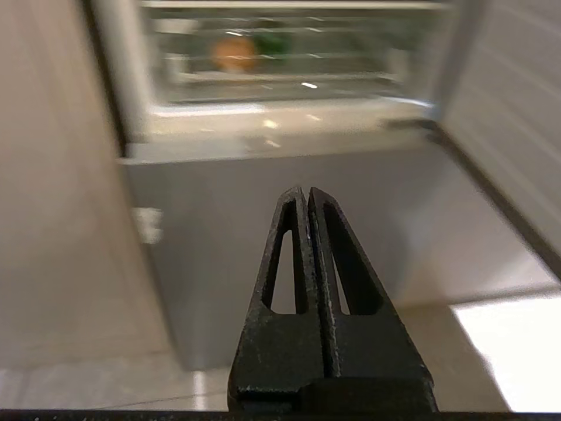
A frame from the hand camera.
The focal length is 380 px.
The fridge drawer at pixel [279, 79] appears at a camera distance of 69.6 centimetres.
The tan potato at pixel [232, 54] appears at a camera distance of 64.1 centimetres.
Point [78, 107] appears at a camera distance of 64.1 centimetres.
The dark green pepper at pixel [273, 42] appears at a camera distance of 64.8 centimetres.
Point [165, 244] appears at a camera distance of 77.5 centimetres.
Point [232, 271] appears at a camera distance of 87.4 centimetres.
